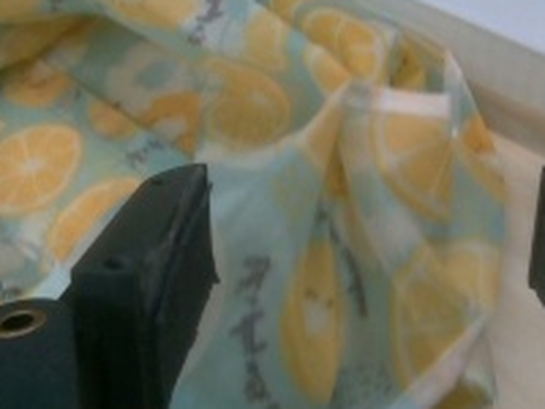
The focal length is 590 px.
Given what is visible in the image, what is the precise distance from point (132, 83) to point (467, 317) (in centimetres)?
18.5

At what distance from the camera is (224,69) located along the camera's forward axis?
0.624 ft

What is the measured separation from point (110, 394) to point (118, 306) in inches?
0.45

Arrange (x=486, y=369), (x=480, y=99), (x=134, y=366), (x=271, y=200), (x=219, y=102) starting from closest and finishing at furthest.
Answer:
(x=134, y=366) < (x=271, y=200) < (x=486, y=369) < (x=219, y=102) < (x=480, y=99)

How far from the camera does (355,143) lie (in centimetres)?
16.7

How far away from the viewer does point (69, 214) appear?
0.247 meters

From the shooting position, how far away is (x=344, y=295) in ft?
0.550

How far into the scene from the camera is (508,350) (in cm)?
18.4

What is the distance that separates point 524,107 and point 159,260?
0.639 feet

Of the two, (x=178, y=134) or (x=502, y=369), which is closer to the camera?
(x=502, y=369)

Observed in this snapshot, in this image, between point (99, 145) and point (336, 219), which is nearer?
point (336, 219)

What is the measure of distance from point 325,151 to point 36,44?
7.73 inches

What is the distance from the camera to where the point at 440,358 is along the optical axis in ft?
0.516

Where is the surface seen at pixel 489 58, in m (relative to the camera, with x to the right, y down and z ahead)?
(0.081, -0.055, 0.213)

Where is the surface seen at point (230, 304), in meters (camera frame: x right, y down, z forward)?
(-0.009, 0.022, 0.136)

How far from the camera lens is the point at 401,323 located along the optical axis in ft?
0.528

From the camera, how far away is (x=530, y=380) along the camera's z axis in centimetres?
17.9

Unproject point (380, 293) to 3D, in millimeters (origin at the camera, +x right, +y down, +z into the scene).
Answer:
(30, 24, 164)

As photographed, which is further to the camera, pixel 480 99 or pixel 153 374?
pixel 480 99

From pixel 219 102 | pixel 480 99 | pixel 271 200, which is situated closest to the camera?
pixel 271 200

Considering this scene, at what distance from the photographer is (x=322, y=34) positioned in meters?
0.202

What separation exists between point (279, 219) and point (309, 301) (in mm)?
28

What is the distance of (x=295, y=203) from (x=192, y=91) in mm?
135
